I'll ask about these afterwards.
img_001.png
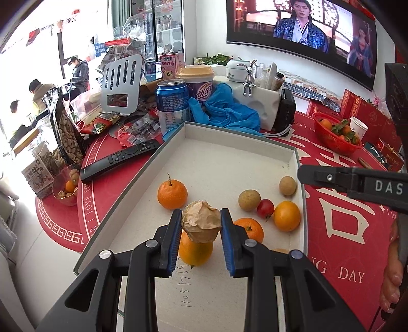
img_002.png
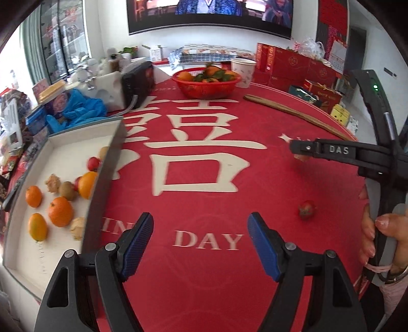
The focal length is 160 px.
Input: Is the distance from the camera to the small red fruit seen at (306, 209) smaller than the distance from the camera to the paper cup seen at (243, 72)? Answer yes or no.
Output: yes
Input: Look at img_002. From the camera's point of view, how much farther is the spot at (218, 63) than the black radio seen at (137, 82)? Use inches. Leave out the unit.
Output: 38.4
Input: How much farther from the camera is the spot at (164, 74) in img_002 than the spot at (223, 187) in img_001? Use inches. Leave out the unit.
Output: 8.9
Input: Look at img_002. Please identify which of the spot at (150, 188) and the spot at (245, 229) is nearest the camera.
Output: spot at (245, 229)
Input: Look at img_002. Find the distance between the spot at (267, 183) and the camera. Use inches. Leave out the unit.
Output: 7.3
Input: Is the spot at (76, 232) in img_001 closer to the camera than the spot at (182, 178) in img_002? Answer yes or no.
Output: no
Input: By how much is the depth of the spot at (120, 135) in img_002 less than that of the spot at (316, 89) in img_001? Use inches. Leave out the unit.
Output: 32.5
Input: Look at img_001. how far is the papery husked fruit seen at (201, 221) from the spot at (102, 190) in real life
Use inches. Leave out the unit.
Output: 7.7
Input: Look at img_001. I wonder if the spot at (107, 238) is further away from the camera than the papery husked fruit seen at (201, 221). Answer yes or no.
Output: yes
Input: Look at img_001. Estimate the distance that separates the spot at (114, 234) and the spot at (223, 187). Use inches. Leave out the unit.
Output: 6.1
